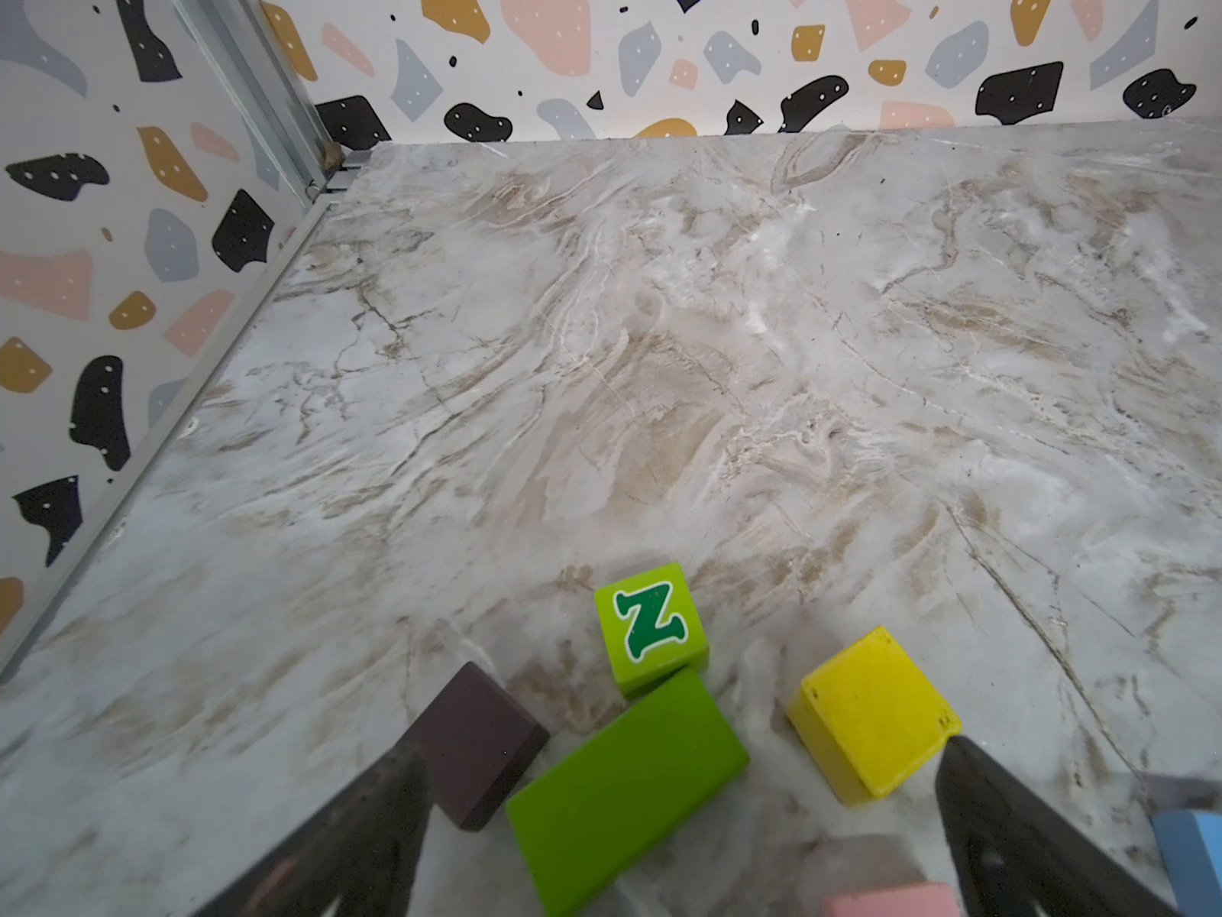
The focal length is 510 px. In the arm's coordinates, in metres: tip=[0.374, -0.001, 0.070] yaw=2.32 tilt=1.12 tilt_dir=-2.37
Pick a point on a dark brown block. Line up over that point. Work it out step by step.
Dark brown block: at (476, 743)
Where the gripper would land: (689, 804)
Error right in the picture ≈ -0.058 m
Error up in the picture ≈ 0.013 m
Picture right, in the arm's axes = (cos(yaw), sin(yaw)) = (cos(2.32), sin(2.32)) = (-0.681, 0.732)
Picture up, in the arm's axes = (-sin(yaw), cos(yaw)) = (-0.732, -0.681)
Move = error right · picture right + error up · picture up = -0.058 · (-0.681, 0.732) + 0.013 · (-0.732, -0.681) = (0.030, -0.051) m
Target = tip + move = (0.374, -0.001) + (0.030, -0.051) = (0.404, -0.052) m
Distance to move = √(0.030² + (-0.051)²) = 0.059 m
Lined up already (within 0.02 m)? 0.059 ≥ 0.02, so no
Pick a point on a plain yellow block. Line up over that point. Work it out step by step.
Plain yellow block: at (871, 715)
Where the gripper would land: (689, 804)
Error right in the picture ≈ 0.045 m
Error up in the picture ≈ 0.016 m
Picture right, in the arm's axes = (cos(yaw), sin(yaw)) = (cos(2.32), sin(2.32)) = (-0.681, 0.732)
Picture up, in the arm's axes = (-sin(yaw), cos(yaw)) = (-0.732, -0.681)
Move = error right · picture right + error up · picture up = 0.045 · (-0.681, 0.732) + 0.016 · (-0.732, -0.681) = (-0.042, 0.022) m
Target = tip + move = (0.374, -0.001) + (-0.042, 0.022) = (0.332, 0.021) m
Distance to move = √((-0.042)² + 0.022²) = 0.047 m
Lined up already (within 0.02 m)? 0.047 ≥ 0.02, so no
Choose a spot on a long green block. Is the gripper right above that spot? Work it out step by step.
Long green block: at (628, 793)
Where the gripper would land: (689, 804)
Error right in the picture ≈ -0.016 m
Error up in the picture ≈ 0.002 m
Picture right, in the arm's axes = (cos(yaw), sin(yaw)) = (cos(2.32), sin(2.32)) = (-0.681, 0.732)
Picture up, in the arm's axes = (-sin(yaw), cos(yaw)) = (-0.732, -0.681)
Move = error right · picture right + error up · picture up = -0.016 · (-0.681, 0.732) + 0.002 · (-0.732, -0.681) = (0.009, -0.013) m
Target = tip + move = (0.374, -0.001) + (0.009, -0.013) = (0.383, -0.014) m
Distance to move = √(0.009² + (-0.013)²) = 0.016 m
Lined up (within 0.02 m)? 0.016 < 0.02, so yes
